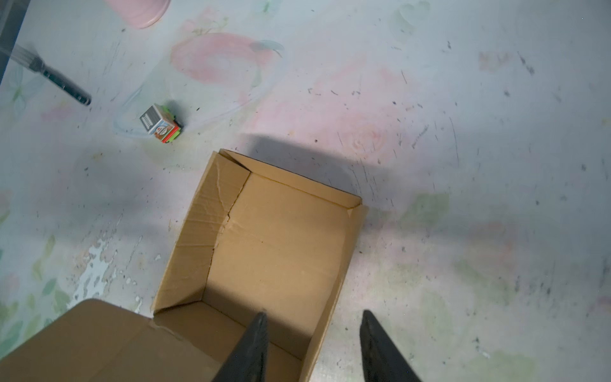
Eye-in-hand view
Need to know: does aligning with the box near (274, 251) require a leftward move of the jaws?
yes
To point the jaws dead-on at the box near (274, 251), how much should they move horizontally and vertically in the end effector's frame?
left: 1.5 inches; down: 2.7 inches
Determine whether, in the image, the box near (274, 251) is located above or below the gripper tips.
above
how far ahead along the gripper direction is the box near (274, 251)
5.1 inches
